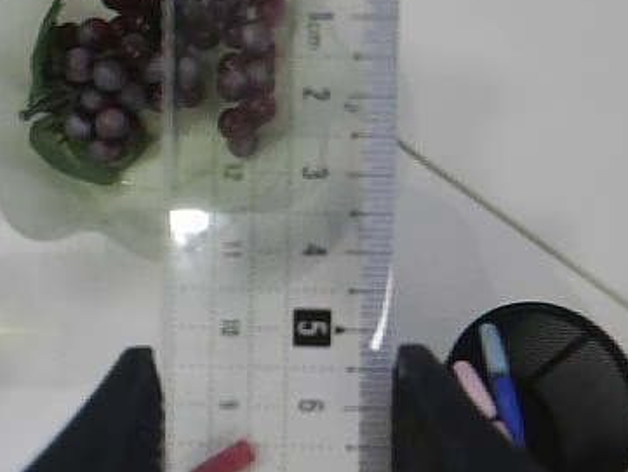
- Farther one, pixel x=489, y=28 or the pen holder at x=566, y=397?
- Pixel x=489, y=28, by depth.
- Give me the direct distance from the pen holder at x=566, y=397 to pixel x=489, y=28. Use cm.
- I'd say 24 cm.
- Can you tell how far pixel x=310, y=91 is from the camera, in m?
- The depth is 0.11 m.
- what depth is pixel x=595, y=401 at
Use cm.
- 40 cm from the camera.
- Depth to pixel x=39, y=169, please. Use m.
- Approximately 0.47 m.
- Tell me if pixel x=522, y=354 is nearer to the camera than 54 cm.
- Yes.
